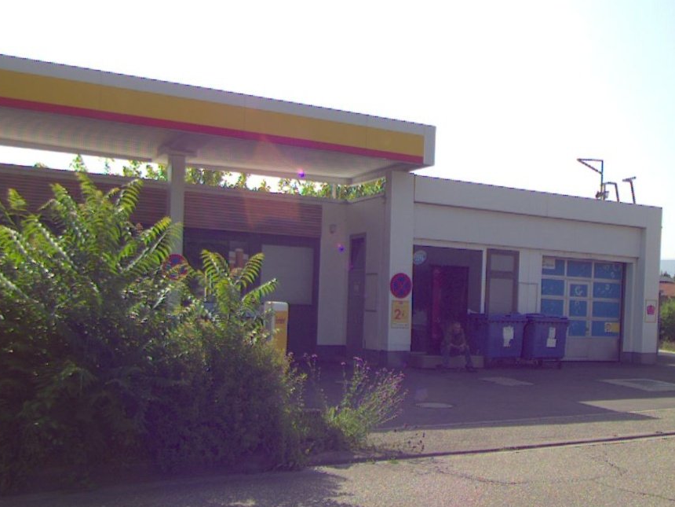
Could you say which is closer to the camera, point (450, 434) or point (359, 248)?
point (450, 434)

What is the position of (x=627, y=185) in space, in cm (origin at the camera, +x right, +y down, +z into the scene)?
(873, -195, 2298)

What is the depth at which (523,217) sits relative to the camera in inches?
793

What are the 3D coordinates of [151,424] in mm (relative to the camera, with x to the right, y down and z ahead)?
(-1728, 1535, 7226)

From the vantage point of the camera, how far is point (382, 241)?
18196mm

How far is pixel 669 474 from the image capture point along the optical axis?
7.29 metres

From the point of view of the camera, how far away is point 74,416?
22.7 ft

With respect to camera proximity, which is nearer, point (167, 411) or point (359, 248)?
point (167, 411)

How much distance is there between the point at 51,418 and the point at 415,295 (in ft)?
41.9

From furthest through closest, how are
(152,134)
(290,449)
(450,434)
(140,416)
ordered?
(152,134) > (450,434) > (290,449) > (140,416)

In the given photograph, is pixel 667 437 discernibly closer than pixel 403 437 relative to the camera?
No

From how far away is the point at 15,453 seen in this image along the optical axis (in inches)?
265

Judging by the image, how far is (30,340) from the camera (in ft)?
23.1

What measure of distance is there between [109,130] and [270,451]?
36.3 ft

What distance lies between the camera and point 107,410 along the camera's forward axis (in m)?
6.85

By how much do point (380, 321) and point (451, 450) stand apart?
9.69m

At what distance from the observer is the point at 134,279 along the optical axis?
8.08 metres

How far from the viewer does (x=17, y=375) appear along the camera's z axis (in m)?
6.76

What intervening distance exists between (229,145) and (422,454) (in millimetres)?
11173

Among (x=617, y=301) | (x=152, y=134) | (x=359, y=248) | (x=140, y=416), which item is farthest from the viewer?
(x=617, y=301)

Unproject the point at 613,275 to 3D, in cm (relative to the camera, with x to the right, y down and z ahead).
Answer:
(808, 62, 2215)

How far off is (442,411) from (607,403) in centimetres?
357

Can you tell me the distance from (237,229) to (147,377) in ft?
39.5
